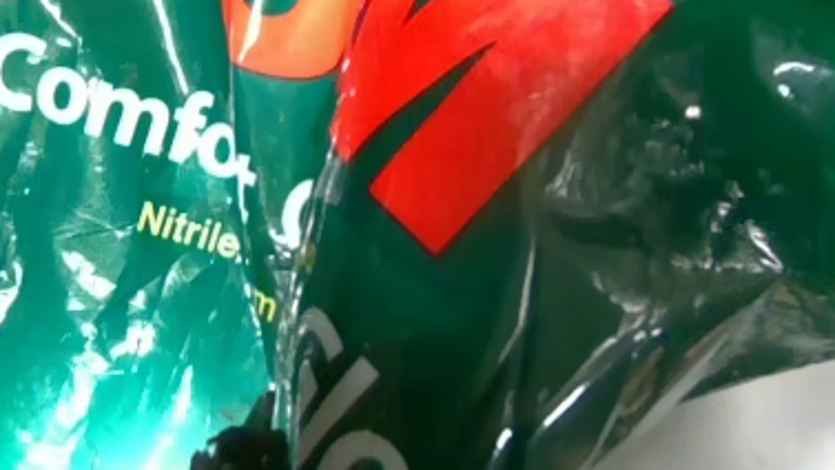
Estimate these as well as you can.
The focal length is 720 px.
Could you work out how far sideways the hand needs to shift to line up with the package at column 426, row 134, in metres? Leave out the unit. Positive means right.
0.013
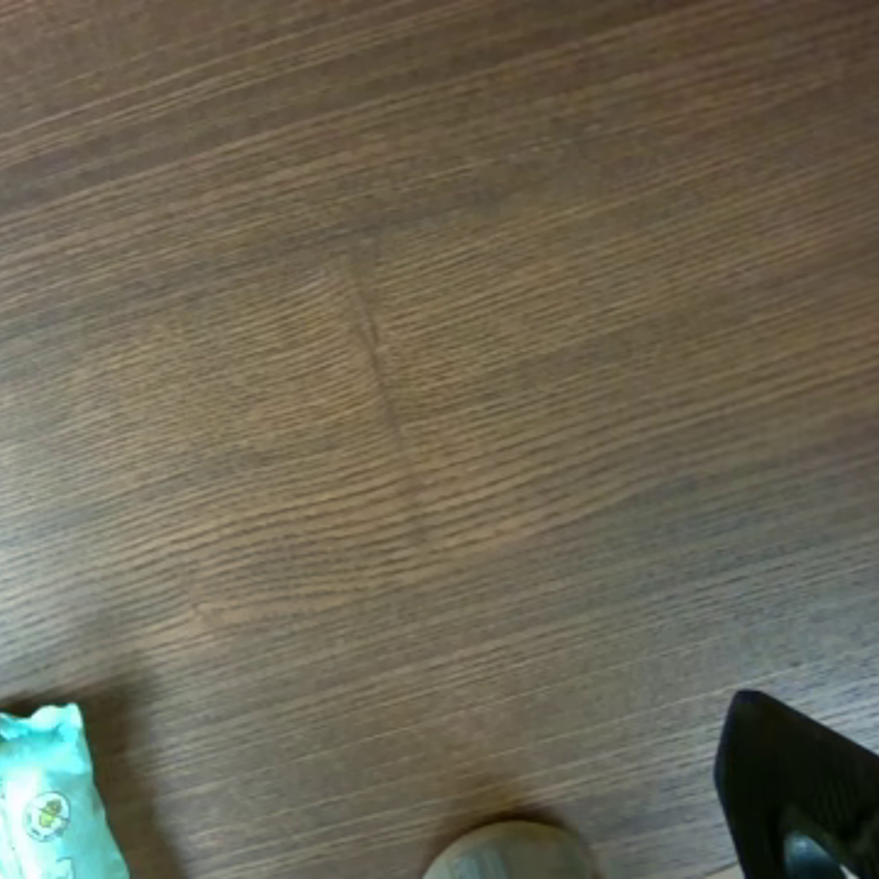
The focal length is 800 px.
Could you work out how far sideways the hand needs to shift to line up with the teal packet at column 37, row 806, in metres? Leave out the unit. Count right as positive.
-0.082
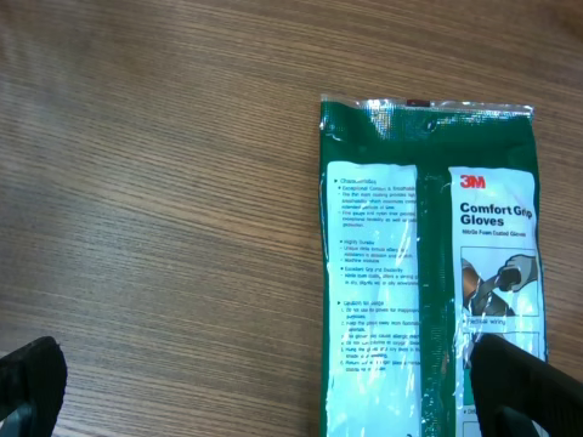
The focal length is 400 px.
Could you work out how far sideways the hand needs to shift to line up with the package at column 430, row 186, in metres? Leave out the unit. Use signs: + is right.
0.094
